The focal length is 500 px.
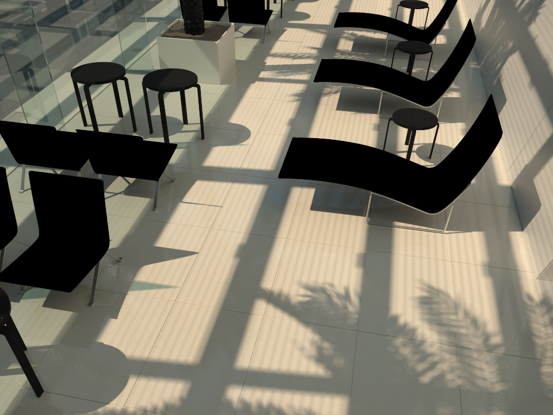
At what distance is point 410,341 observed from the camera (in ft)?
13.5

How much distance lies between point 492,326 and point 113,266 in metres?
3.53

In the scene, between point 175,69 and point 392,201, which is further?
point 175,69

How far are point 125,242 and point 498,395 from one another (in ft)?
12.2

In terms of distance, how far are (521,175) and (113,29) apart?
6416mm

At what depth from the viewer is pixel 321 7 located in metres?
12.4

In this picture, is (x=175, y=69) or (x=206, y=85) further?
(x=206, y=85)

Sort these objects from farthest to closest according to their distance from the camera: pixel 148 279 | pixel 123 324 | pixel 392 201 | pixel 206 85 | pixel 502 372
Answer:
pixel 206 85, pixel 392 201, pixel 148 279, pixel 123 324, pixel 502 372

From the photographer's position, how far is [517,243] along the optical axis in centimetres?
527

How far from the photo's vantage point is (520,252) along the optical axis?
5137mm

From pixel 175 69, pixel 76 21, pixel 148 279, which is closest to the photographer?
pixel 148 279

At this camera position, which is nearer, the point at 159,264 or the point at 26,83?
the point at 159,264

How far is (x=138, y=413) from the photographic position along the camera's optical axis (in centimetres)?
346

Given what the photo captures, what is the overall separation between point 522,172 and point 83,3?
246 inches

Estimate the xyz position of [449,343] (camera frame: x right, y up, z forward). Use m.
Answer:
(1.45, -1.13, 4.09)

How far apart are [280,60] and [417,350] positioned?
6.78 m

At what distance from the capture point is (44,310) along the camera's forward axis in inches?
169

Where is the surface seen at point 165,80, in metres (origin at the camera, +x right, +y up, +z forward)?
(-1.38, 1.55, 6.59)

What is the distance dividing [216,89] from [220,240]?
3.91 meters

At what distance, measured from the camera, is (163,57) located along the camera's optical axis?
335 inches

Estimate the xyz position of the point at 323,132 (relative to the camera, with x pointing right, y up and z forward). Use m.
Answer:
(0.64, 1.01, 7.25)

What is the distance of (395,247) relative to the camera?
16.9 ft

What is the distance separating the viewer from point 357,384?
372cm
